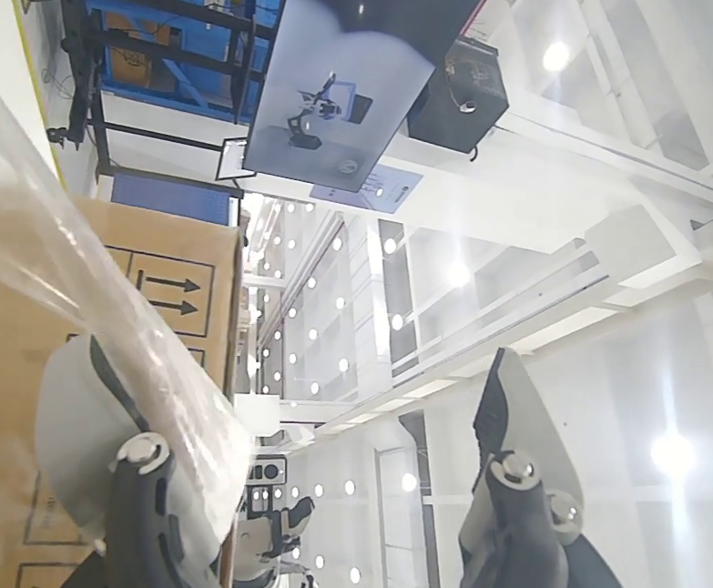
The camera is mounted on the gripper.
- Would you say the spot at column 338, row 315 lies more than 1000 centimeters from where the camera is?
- no
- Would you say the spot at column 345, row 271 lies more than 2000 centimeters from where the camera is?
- no
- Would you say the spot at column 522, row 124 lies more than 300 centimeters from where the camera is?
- yes
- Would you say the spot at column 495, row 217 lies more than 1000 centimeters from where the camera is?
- no
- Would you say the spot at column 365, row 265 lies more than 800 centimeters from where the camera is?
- no
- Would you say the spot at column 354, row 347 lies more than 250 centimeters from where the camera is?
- yes
